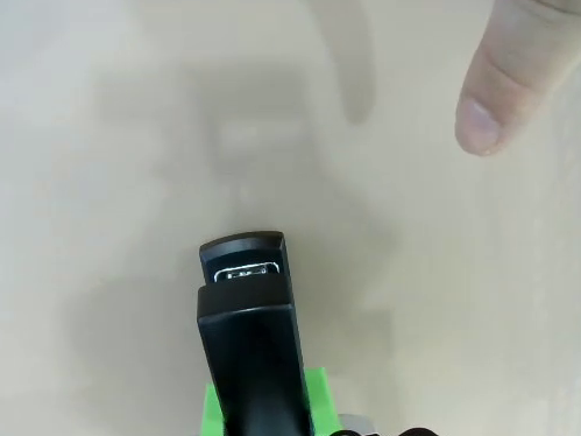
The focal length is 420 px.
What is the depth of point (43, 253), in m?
0.159
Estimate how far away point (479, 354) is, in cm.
18.7
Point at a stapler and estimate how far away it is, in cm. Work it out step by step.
Location: (253, 367)
Edge pixels: (213, 384), (302, 369)
Size in the image = sqrt((302 - 213)^2 + (384 - 369)^2) = 90 px
Real size ≈ 2.6 cm
Depth = focal length * real size / size in the image = 420 * 2.6 / 90 = 12.1 cm
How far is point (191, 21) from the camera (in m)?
0.137
